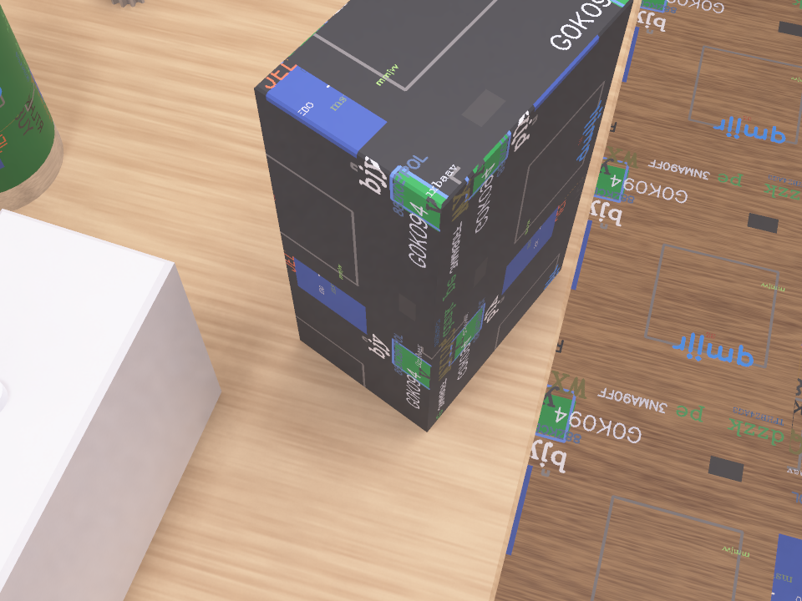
farther from lens, the box at (x=432, y=178) or the spot at (x=318, y=464)	The spot at (x=318, y=464)
distant one of the spot at (x=713, y=315), the spot at (x=261, y=517)	The spot at (x=713, y=315)
real distance the box at (x=432, y=178) to the spot at (x=492, y=519)	0.173 m
3D dist the spot at (x=713, y=315) to the spot at (x=318, y=464)	1.164 m
line length the spot at (x=261, y=517) to the spot at (x=387, y=338)	0.092 m
measured depth of the spot at (x=387, y=338)	0.379 m
